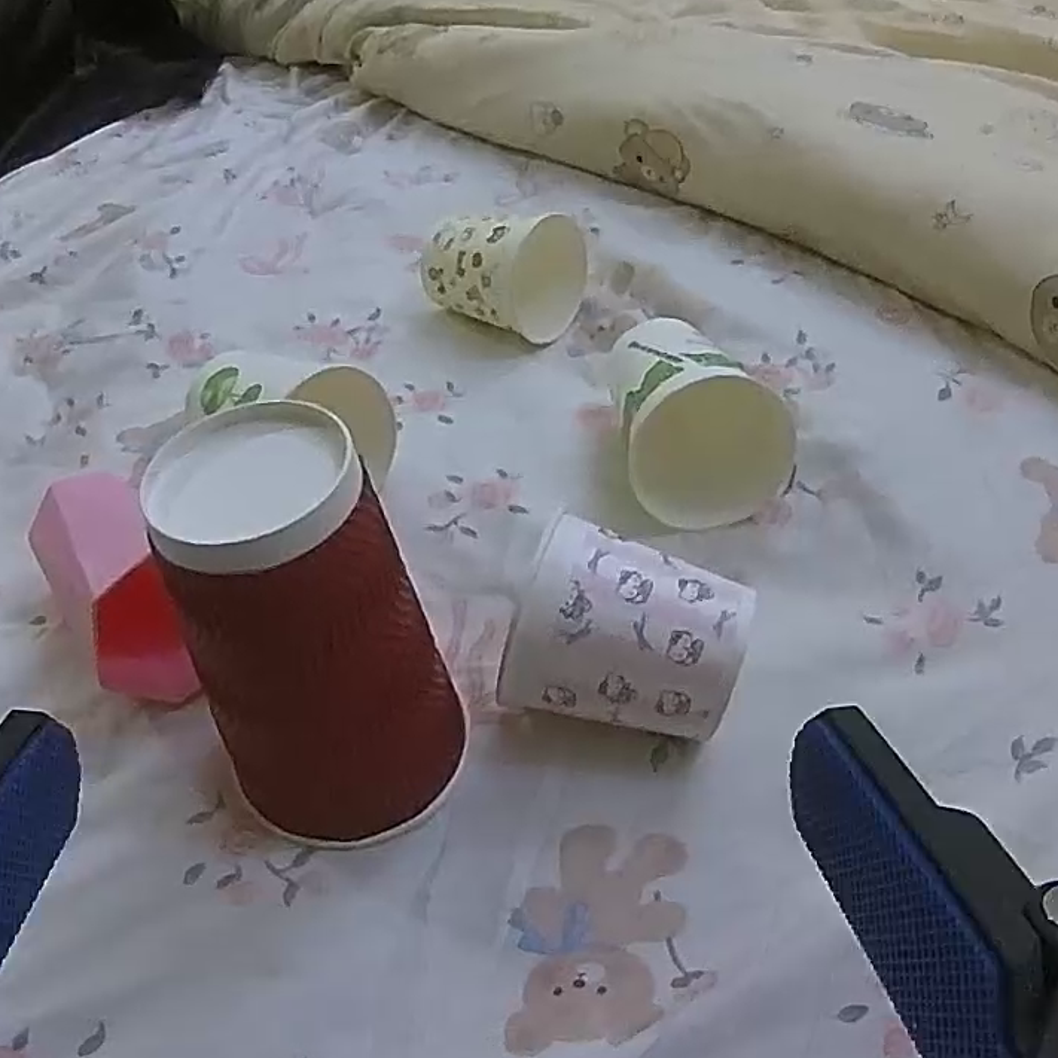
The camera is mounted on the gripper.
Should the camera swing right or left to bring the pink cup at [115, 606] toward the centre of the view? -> left
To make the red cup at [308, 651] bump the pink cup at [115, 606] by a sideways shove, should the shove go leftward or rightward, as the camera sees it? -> leftward
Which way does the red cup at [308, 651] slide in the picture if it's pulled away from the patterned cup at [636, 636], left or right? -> left
